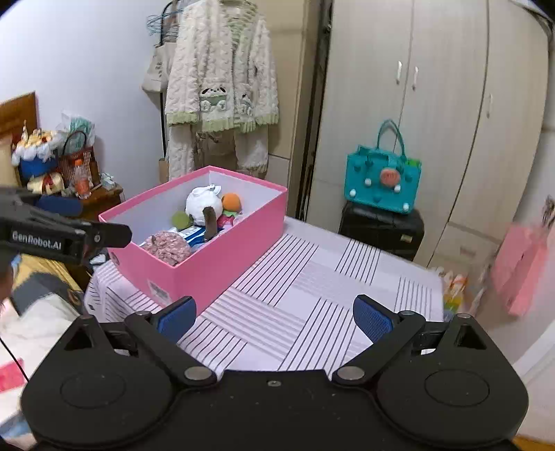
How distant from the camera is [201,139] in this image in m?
1.489

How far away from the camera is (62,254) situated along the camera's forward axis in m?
0.115

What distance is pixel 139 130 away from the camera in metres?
1.311

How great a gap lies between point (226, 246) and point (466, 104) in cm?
110.7

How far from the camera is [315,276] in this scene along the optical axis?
1.478ft

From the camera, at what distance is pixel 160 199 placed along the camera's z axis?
1.519ft

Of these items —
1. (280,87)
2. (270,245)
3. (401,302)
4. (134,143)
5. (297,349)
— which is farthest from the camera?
(134,143)

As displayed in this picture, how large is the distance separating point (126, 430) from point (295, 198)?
156.0cm

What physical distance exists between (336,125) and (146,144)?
3.720 feet

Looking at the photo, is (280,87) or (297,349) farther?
(280,87)

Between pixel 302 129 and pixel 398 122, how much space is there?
543 mm

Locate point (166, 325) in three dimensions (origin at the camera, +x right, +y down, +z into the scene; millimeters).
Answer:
(-43, 33, 93)

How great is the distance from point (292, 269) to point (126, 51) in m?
1.482

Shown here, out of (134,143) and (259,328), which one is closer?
(259,328)

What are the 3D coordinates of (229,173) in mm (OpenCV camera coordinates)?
(-92, -144, 534)

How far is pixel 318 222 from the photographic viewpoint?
1.346 m

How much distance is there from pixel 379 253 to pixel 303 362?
1.038 feet

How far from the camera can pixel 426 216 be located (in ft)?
3.501

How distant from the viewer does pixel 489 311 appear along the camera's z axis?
0.828 metres

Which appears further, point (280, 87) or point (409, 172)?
point (280, 87)

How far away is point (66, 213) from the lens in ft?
0.637

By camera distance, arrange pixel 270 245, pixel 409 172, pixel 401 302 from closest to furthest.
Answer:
pixel 401 302, pixel 270 245, pixel 409 172

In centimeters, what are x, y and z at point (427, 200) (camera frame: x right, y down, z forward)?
(71.2, -19.0, 102.9)
